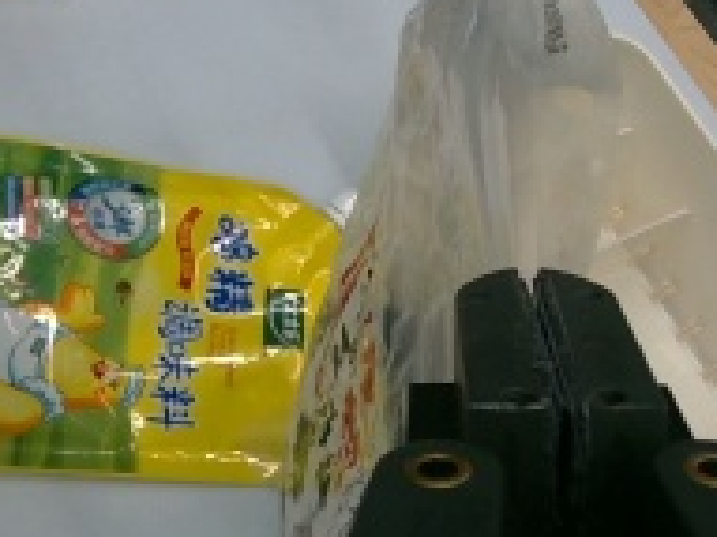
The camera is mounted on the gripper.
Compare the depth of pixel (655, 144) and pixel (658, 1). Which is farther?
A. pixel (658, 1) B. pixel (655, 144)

A

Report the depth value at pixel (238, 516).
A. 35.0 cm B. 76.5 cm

A

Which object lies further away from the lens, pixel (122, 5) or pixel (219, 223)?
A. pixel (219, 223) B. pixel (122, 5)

B

